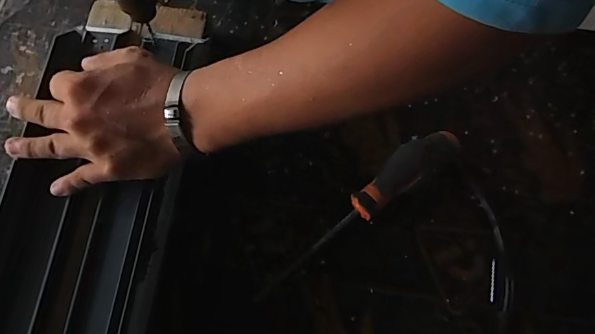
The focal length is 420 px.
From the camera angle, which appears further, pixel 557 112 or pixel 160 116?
pixel 557 112

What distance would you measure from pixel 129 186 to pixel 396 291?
9.50 inches

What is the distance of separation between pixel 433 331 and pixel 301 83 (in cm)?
24.6

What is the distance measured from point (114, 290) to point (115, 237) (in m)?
0.040

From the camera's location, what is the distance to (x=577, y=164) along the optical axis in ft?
1.248

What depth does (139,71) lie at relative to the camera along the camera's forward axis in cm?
29.7

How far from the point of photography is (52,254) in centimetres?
32.0

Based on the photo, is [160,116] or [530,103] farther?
[530,103]

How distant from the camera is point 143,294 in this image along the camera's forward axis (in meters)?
0.320

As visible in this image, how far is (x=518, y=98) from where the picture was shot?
15.69 inches

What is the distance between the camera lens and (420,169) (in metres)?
0.353

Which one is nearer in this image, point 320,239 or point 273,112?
point 273,112

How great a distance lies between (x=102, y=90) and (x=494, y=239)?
1.102 ft

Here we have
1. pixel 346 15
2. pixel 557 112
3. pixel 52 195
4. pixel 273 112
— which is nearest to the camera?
pixel 346 15

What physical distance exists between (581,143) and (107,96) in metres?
0.407

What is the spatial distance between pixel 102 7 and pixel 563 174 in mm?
455

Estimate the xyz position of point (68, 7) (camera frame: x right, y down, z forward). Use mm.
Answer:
(-243, -170, 440)

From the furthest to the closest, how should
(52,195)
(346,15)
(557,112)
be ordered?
(557,112), (52,195), (346,15)

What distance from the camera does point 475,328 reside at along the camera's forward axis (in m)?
0.353

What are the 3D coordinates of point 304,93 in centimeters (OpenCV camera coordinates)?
(0.4, -4.4, 24.6)

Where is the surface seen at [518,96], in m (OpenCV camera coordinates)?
(0.211, -0.067, 0.398)

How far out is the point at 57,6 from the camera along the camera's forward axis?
44.0cm

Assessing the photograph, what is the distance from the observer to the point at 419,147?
356 millimetres
